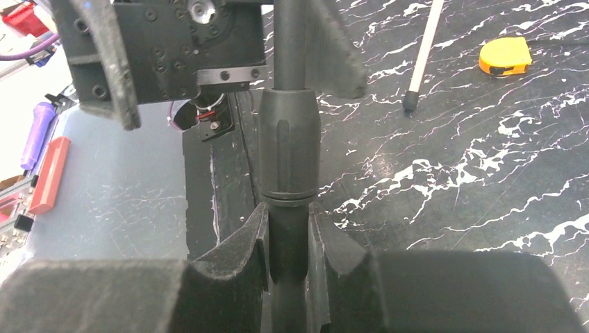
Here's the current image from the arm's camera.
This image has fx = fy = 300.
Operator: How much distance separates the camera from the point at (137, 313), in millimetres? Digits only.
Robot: 30
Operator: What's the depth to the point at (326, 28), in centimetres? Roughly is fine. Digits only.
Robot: 15
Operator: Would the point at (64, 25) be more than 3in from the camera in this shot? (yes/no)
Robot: yes
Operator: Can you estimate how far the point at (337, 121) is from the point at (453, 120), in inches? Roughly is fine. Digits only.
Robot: 7
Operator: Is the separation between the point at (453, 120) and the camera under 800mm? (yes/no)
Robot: yes
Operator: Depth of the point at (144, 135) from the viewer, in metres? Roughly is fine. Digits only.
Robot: 0.65
